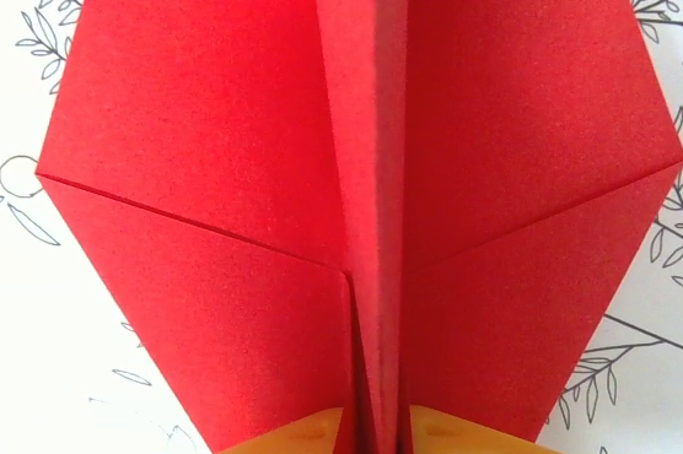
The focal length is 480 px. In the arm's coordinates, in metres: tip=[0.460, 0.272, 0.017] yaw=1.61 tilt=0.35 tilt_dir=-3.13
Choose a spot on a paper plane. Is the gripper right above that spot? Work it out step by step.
Paper plane: at (219, 196)
Going straight down, the gripper lands at: (375, 427)
Offset right in the picture: about -0.026 m
Offset up in the picture: about 0.045 m
Picture right, in the arm's axes = (cos(yaw), sin(yaw)) = (cos(1.61), sin(1.61)) = (-0.039, 0.999)
Picture up, in the arm's axes = (-sin(yaw), cos(yaw)) = (-0.999, -0.039)
Move = offset right * picture right + offset up * picture up = -0.026 * (-0.039, 0.999) + 0.045 * (-0.999, -0.039) = (-0.044, -0.028) m
Goal = tip + move = (0.460, 0.272) + (-0.044, -0.028) = (0.416, 0.244) m
Length of the move = sqrt((-0.044)^2 + (-0.028)^2) = 0.052 m
Lined up (within 0.02 m)? 0.052 >= 0.02, so no
